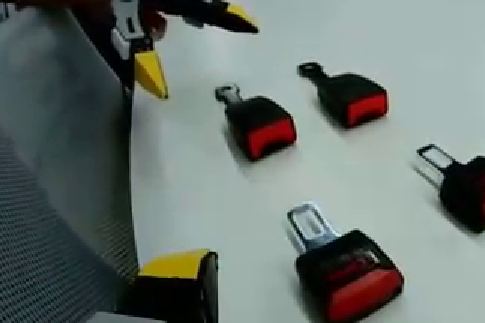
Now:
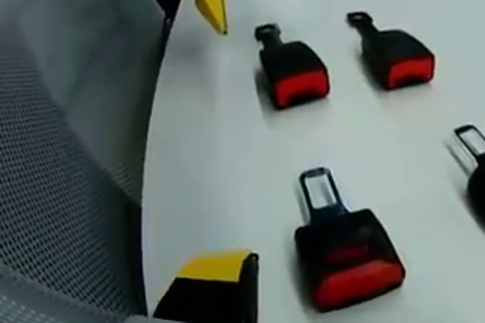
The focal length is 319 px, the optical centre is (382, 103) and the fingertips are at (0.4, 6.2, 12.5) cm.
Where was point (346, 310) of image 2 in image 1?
out of view
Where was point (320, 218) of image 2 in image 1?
[314, 247]
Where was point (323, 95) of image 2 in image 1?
[292, 141]
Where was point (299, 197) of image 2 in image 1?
[290, 232]
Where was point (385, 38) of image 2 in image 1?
[337, 82]
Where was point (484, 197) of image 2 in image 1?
[456, 203]
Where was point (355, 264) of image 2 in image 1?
[356, 278]
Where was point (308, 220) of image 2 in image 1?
[304, 250]
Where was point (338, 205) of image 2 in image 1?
[328, 233]
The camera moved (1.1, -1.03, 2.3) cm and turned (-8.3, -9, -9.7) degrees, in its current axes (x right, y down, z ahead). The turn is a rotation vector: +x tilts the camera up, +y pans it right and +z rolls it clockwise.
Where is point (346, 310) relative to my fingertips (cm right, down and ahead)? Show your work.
In image 1: out of view, so can't triangulate
Estimated depth ≈ 14.6 cm
Right of the camera ≈ -2.0 cm
Down from the camera ≈ 11.2 cm
From the fingertips = (right, down, depth) − fingertips = (-2.0, 11.2, 14.6) − (0.4, 6.2, 12.5) = (-2.4, 5.0, 2.1) cm
If I closed now, would that point be between the fingertips? no
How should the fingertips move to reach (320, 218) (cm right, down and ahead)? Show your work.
In image 1: (314, 247)
Lens distortion: too large to triangulate
Estimated depth ≈ 17.7 cm
Right of the camera ≈ -3.6 cm
Down from the camera ≈ 6.8 cm
From the fingertips = (right, down, depth) − fingertips = (-3.6, 6.8, 17.7) − (0.4, 6.2, 12.5) = (-4.0, 0.6, 5.2) cm
If I closed now, would that point be between the fingertips? no
